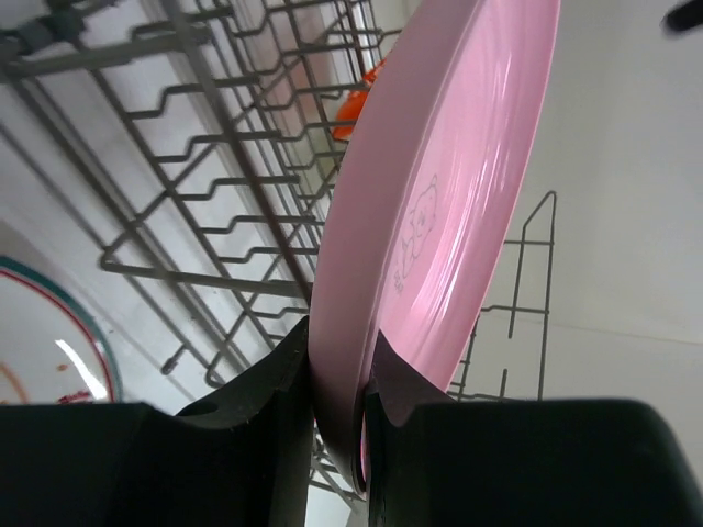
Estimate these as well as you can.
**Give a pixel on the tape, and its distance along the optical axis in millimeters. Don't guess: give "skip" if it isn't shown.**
skip

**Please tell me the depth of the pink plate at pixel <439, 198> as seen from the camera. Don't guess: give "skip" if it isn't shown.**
roughly 189 millimeters

